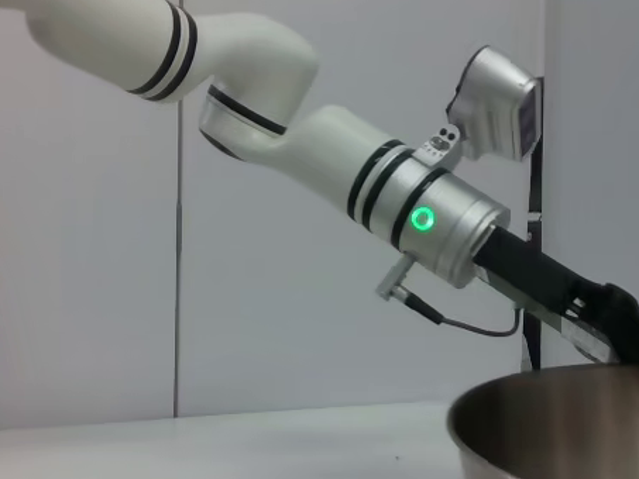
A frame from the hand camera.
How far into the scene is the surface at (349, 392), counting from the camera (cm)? 92.2
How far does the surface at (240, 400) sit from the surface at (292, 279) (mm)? 136
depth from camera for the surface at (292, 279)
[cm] 88.8
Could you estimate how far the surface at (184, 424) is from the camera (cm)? 83.6
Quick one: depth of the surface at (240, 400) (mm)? 876
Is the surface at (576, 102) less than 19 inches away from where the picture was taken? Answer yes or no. No.
